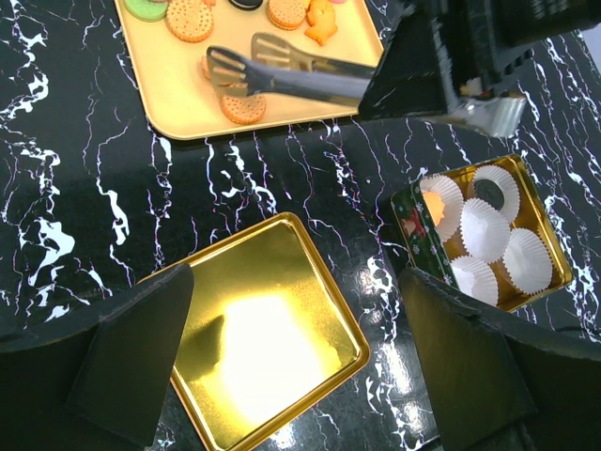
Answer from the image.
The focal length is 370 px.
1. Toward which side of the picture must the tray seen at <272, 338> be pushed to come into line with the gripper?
Right
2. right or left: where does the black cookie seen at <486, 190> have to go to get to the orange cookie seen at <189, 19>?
Left
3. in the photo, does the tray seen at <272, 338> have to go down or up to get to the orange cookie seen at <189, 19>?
Up
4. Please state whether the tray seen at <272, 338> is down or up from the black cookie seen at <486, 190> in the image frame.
Down
